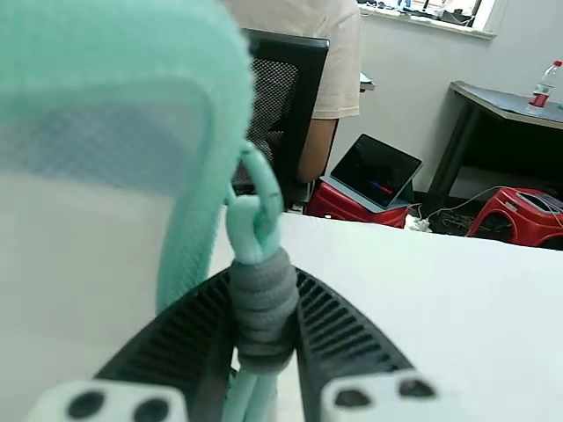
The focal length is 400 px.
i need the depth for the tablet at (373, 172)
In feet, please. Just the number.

4.3

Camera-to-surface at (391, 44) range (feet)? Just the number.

6.7

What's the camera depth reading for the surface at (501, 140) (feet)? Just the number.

6.7

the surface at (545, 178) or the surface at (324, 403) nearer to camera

surface at (324, 403)

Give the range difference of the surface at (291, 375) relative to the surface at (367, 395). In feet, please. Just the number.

0.6

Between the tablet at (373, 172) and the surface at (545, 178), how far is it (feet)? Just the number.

4.6

